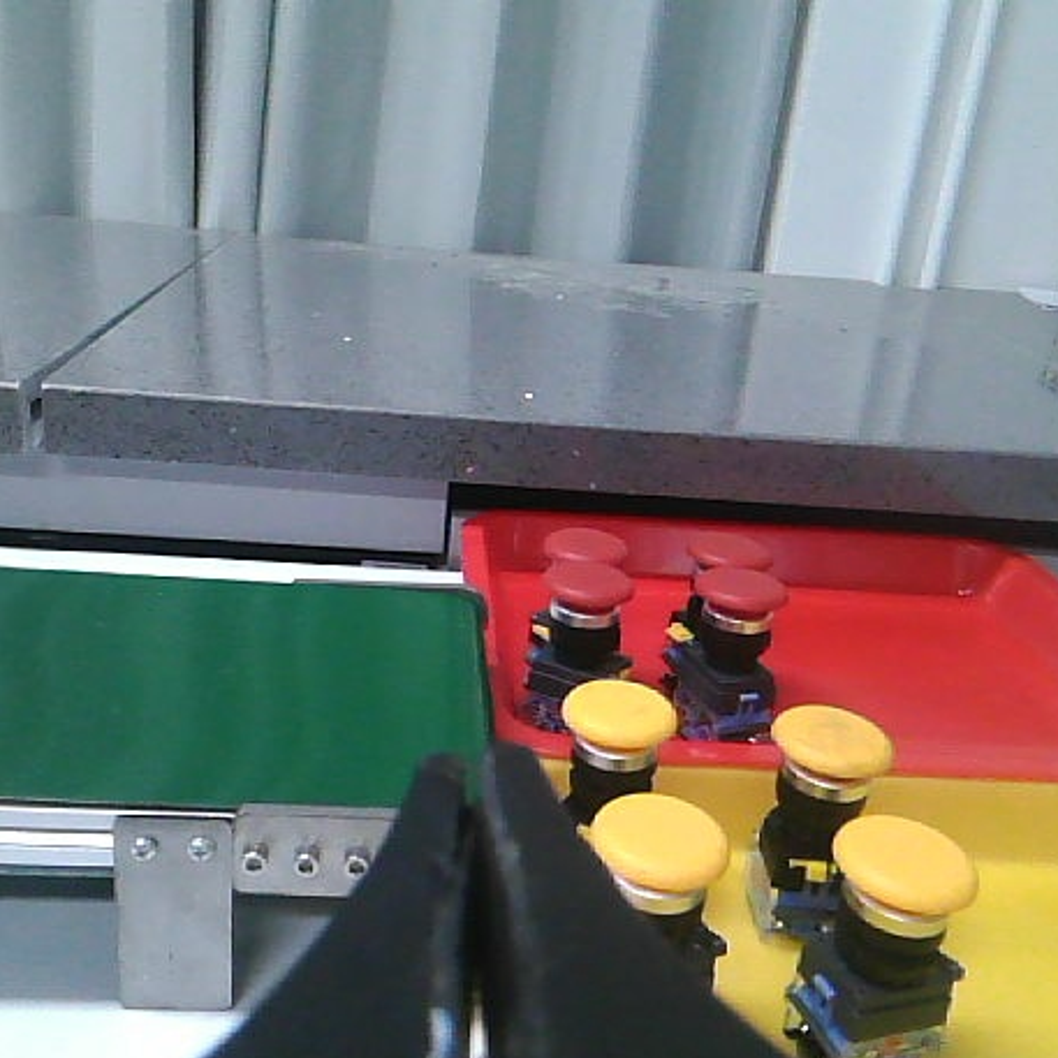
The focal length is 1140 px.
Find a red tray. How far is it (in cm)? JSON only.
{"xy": [989, 670], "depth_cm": 58.1}
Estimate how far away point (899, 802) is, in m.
0.433
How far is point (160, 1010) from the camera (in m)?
0.342
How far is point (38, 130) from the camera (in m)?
1.157
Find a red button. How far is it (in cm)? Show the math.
Pixel: (586, 589)
Opposite edges: (549, 586), (633, 586)
Size in pixels = 633 - 549 = 84 px
Actual size ≈ 3.4 cm
Depth = focal length × actual size / size in pixels = 1140 × 3.4 / 84 = 46.1 cm
